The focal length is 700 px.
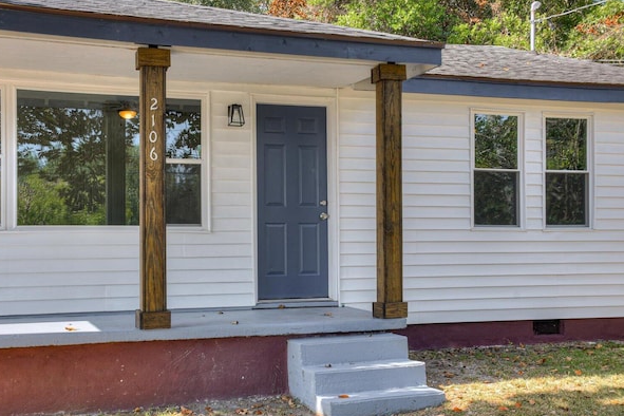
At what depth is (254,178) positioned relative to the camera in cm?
738

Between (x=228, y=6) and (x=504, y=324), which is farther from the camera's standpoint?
(x=228, y=6)

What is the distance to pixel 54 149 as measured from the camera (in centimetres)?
676

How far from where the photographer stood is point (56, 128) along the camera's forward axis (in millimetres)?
6774

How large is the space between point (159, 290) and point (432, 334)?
3665mm

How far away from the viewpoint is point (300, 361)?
5878 millimetres

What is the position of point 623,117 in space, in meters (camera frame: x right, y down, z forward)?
(3.91, -1.13, 8.80)

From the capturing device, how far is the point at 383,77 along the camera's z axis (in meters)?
6.42

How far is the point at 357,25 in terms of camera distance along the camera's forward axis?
22105 millimetres

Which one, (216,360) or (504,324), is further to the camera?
(504,324)

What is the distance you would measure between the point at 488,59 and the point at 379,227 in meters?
4.05

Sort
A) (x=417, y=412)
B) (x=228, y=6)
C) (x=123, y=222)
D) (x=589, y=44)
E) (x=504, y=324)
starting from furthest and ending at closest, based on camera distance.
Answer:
(x=228, y=6)
(x=589, y=44)
(x=504, y=324)
(x=123, y=222)
(x=417, y=412)

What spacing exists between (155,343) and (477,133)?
4638 millimetres

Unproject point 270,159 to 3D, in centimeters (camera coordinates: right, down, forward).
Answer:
(-44, -52, 752)

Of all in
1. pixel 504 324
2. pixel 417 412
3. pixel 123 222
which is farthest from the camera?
pixel 504 324

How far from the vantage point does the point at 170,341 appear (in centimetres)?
572

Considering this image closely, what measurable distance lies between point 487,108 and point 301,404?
14.3 feet

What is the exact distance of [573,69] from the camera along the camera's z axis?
9242 mm

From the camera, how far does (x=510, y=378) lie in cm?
669

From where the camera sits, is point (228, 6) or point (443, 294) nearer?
point (443, 294)

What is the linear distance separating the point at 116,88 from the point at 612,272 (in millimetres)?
6297

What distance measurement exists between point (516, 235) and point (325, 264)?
2419 mm

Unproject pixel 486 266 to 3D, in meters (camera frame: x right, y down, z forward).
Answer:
(2.06, 0.69, 8.29)
